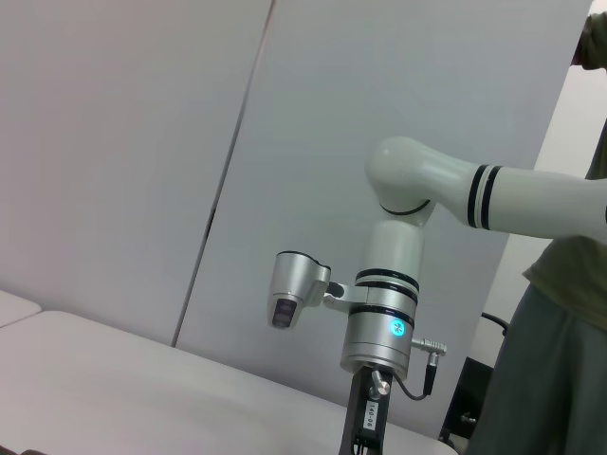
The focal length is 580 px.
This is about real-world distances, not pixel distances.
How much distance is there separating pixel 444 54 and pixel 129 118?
421 millimetres

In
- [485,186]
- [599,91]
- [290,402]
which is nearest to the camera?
[485,186]

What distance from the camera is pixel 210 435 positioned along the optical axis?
592mm

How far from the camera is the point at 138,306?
0.810 metres

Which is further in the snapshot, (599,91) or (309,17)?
(599,91)

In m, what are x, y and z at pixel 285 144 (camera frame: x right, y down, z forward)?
(-0.015, -0.116, 0.768)

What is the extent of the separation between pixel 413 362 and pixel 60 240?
515mm

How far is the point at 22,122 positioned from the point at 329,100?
420 mm

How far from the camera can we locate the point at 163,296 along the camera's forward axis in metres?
0.806

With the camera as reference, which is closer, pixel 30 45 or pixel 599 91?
pixel 30 45

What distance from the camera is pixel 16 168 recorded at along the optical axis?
2.639 feet

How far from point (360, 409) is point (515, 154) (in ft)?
1.414

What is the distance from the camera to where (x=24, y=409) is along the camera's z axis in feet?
1.766

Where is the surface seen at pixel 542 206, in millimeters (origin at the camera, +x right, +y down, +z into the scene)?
(200, -20, 474)

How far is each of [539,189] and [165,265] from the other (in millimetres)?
506

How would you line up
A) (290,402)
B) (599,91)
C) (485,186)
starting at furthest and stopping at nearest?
1. (599,91)
2. (290,402)
3. (485,186)

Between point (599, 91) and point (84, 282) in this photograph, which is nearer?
point (84, 282)

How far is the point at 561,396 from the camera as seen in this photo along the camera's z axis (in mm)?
852

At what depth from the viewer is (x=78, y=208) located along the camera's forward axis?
803 mm

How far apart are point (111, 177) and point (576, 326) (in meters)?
0.685

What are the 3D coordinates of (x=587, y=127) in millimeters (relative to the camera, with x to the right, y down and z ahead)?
(863, -309, 1735)

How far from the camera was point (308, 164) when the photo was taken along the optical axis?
2.521 feet

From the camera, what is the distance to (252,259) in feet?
2.592
